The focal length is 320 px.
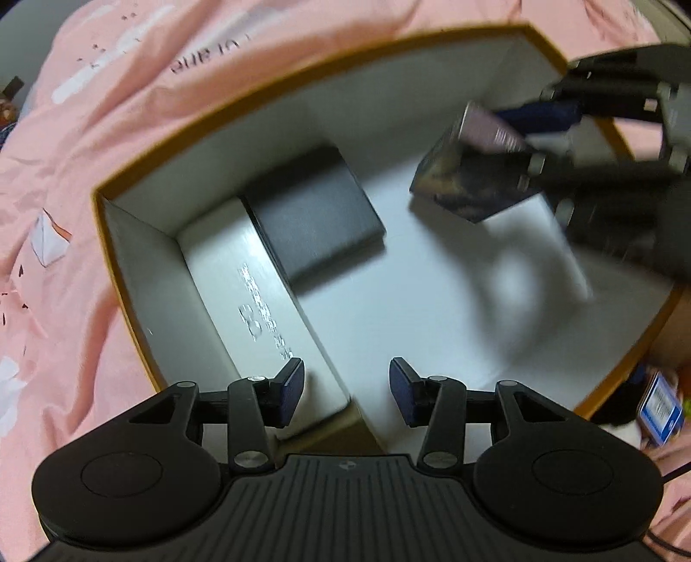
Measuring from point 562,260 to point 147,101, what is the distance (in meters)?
0.386

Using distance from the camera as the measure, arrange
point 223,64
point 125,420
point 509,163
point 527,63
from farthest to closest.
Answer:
1. point 223,64
2. point 527,63
3. point 509,163
4. point 125,420

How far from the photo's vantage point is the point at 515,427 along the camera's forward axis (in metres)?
0.065

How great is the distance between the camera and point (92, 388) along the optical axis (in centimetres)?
15.5

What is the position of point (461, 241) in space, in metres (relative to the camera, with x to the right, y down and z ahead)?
(0.087, -0.034, 0.224)

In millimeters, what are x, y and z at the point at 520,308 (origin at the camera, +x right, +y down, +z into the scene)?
(136, 16, 218)

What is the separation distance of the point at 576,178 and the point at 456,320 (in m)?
0.143

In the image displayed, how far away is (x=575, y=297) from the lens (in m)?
0.220

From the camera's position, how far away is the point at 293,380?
120mm

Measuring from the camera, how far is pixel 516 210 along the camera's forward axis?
0.747ft

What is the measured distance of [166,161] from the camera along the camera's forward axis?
4.81 inches

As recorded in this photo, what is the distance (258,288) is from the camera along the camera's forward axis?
7.47 inches

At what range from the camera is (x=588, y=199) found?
8.9cm

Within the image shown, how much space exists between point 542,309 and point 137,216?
0.928 feet

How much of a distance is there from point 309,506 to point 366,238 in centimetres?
16.1

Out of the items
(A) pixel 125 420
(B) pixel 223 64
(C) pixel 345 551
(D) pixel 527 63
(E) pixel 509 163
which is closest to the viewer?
(C) pixel 345 551

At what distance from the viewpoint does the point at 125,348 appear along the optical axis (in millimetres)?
159

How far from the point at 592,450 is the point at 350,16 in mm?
362

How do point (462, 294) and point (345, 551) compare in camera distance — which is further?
point (462, 294)

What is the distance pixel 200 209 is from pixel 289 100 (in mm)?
87

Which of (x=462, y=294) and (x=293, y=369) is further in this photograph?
(x=462, y=294)

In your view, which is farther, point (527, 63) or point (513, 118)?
point (527, 63)

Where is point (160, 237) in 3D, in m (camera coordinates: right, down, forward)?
(-0.110, -0.031, 0.170)
